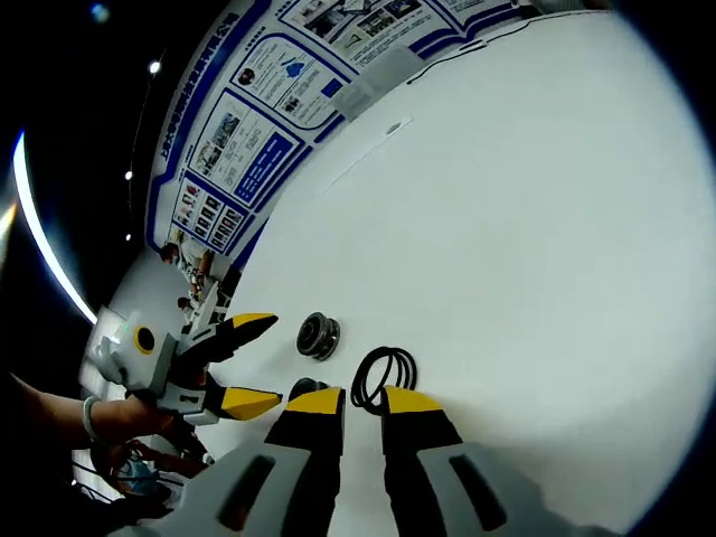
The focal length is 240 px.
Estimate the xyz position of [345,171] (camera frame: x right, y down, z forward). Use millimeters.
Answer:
(-36, -223, 471)

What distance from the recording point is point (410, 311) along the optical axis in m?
0.161

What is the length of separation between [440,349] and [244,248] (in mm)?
3594

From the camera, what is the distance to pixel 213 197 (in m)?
2.465

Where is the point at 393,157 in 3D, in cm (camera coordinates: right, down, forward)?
(4.8, -18.3, 33.0)

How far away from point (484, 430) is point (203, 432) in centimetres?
60.9

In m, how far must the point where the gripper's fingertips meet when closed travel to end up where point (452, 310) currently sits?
0.066

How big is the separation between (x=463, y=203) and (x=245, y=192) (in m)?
2.863

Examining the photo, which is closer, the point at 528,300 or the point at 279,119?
the point at 528,300

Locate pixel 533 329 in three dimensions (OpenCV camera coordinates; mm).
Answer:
(85, 26, 93)

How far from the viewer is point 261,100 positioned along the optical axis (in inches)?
62.23

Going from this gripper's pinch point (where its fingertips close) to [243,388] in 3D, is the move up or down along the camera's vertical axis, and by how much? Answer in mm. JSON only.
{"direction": "down", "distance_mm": 32}

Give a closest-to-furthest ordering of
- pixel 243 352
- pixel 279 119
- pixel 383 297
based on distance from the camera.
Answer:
pixel 383 297, pixel 243 352, pixel 279 119

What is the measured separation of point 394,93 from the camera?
0.667 meters

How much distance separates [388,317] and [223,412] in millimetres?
159

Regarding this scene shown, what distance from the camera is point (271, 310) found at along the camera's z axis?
1.205ft

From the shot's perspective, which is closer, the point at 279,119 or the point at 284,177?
the point at 279,119

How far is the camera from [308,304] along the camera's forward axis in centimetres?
27.8

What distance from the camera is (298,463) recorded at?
0.047m

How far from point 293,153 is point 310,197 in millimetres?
1914

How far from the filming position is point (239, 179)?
7.519 feet

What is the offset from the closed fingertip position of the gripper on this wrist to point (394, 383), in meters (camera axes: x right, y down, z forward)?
(0.016, 0.006, 0.013)

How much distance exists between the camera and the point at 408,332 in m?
0.153

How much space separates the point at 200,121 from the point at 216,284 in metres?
1.758

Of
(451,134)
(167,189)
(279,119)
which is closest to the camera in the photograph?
(451,134)

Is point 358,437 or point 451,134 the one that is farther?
point 451,134

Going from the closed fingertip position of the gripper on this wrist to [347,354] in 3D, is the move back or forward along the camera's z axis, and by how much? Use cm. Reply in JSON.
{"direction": "forward", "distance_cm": 5.9}
